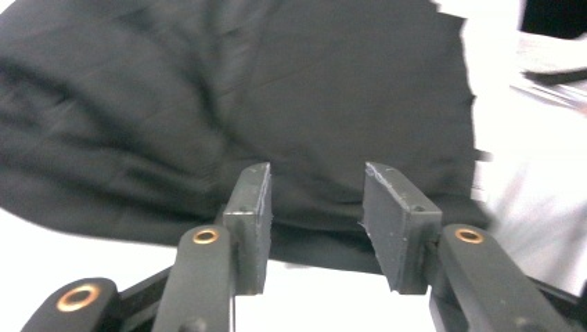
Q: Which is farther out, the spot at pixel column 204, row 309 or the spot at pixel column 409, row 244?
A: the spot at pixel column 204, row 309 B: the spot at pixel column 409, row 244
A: B
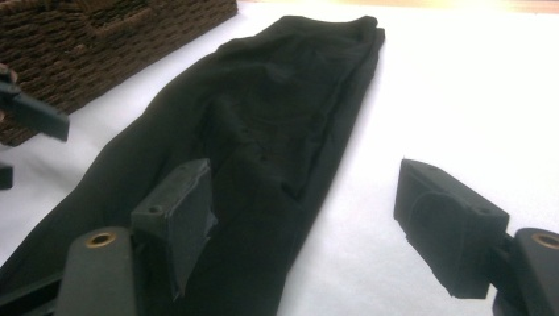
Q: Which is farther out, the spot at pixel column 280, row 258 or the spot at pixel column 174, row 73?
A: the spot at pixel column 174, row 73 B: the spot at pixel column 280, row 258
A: A
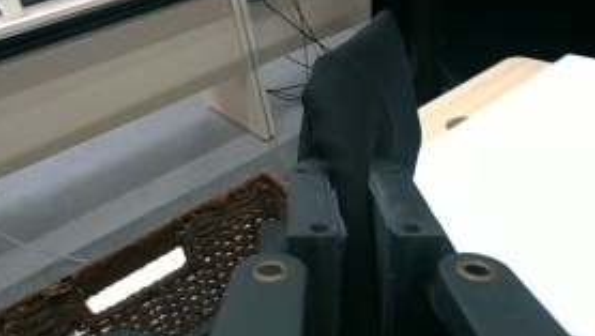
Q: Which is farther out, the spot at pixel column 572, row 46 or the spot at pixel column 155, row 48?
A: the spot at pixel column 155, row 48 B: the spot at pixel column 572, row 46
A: A
